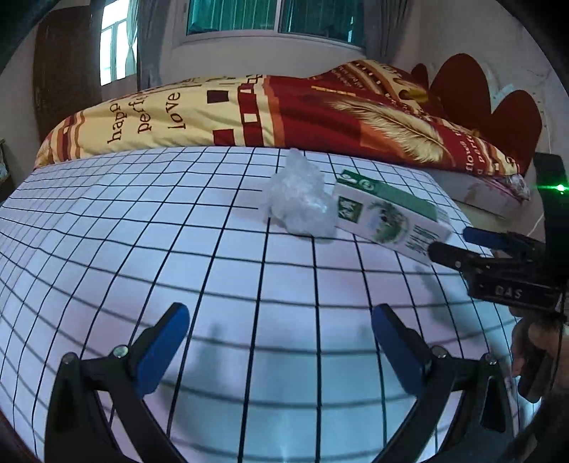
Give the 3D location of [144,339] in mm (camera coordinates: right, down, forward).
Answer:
(-56, 40, 72)

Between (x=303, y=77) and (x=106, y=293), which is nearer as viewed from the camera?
(x=106, y=293)

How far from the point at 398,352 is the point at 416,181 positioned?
1.270 feet

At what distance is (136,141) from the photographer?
1.223 ft

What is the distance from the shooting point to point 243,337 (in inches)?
5.49

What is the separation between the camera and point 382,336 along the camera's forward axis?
0.296 feet

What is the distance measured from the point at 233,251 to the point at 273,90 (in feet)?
1.340

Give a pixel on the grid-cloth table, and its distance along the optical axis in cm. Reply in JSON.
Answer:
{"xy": [106, 249], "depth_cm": 17.9}

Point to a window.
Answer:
(274, 15)

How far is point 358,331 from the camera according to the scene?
146 mm

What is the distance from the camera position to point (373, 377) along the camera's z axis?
0.119 meters

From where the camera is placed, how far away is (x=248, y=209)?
24.2 cm

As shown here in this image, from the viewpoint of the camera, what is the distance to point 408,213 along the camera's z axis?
17.6 cm

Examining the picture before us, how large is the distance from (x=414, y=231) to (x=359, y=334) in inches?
4.50

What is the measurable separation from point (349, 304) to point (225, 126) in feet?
1.277

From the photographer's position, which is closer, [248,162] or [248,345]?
[248,345]

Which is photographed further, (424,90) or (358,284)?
(424,90)

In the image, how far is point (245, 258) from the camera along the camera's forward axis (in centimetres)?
19.2

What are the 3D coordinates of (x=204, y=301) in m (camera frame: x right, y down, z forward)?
(-0.057, 0.045, 0.156)
